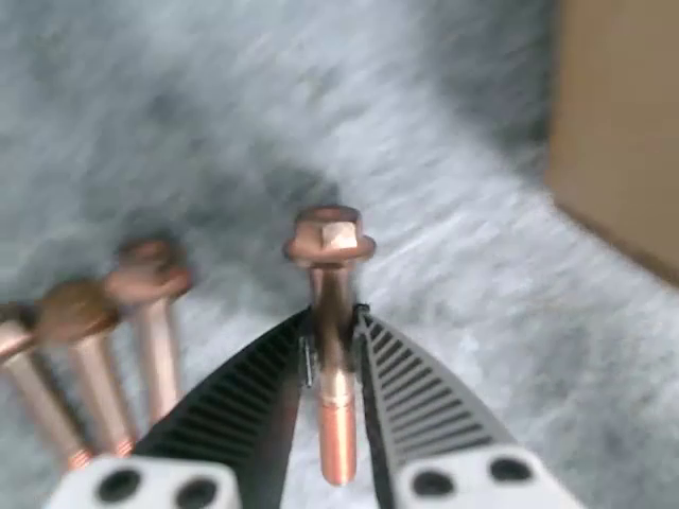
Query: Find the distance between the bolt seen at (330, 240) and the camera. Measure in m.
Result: 0.102
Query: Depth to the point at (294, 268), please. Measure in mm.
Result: 119
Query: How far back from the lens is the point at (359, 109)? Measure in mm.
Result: 104
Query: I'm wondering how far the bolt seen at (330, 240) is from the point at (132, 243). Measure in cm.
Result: 5.0
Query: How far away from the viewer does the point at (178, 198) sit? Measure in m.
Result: 0.113
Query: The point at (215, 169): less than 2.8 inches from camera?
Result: No
